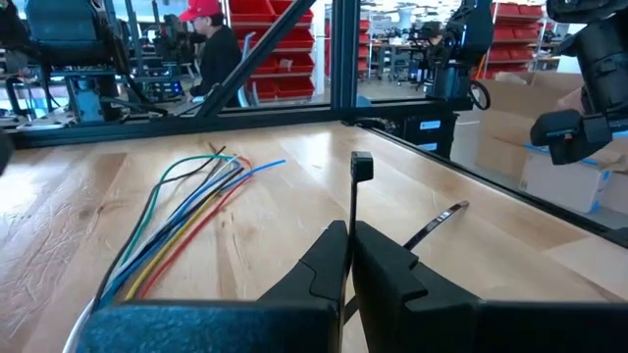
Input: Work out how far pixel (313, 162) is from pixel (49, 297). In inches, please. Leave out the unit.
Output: 9.6
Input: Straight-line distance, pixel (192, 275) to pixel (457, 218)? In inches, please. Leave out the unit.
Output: 7.2
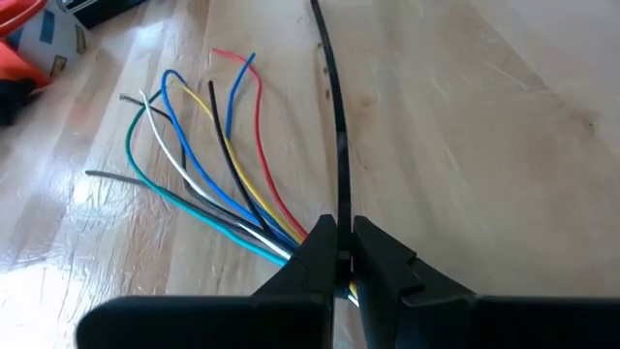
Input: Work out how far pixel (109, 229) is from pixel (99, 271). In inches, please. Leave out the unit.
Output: 1.0
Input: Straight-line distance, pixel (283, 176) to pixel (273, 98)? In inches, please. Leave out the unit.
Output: 2.3
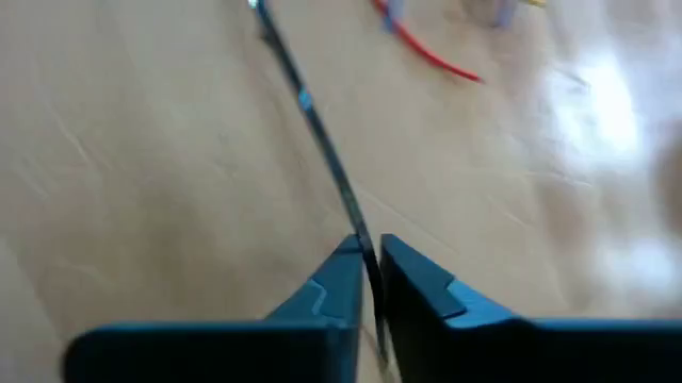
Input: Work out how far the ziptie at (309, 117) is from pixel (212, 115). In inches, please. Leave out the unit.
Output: 1.2
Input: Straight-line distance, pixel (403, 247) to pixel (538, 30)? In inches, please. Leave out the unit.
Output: 5.2
